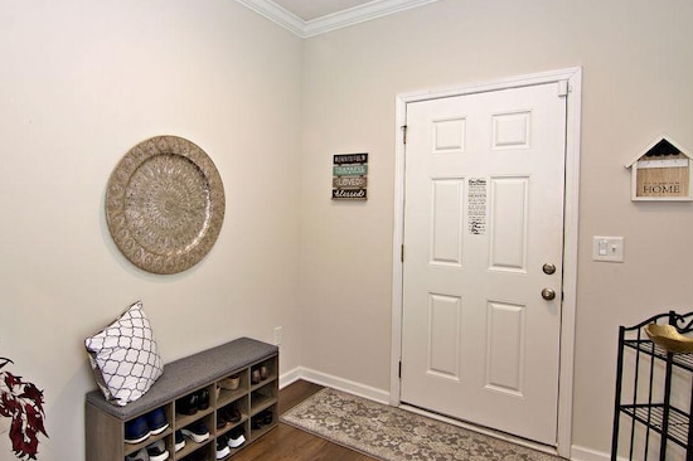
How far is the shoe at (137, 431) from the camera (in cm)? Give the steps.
Opposite edges: (137, 417), (137, 443)
True span across the line of sight ≈ 11.5 cm
Apparent span = 443 - 417 = 26 px
Focal length ≈ 420 px
Depth = focal length × true span / apparent span = 420 × 11.5 / 26 = 185.8 cm
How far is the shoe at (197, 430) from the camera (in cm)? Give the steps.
Opposite edges: (183, 434), (206, 424)
True span across the line of sight ≈ 13.2 cm
Apparent span = √((206 - 183)² + (434 - 424)²) = 25 px
Depth = focal length × true span / apparent span = 420 × 13.2 / 25 = 221.8 cm
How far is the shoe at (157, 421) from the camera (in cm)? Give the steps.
Opposite edges: (153, 410), (160, 433)
True span across the line of sight ≈ 11.0 cm
Apparent span = √((160 - 153)² + (433 - 410)²) = 24 px
Depth = focal length × true span / apparent span = 420 × 11.0 / 24 = 192.5 cm
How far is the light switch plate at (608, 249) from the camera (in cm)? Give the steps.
Opposite edges: (592, 249), (623, 249)
True span across the line of sight ≈ 15.8 cm
Apparent span = 623 - 592 = 31 px
Depth = focal length × true span / apparent span = 420 × 15.8 / 31 = 214.1 cm
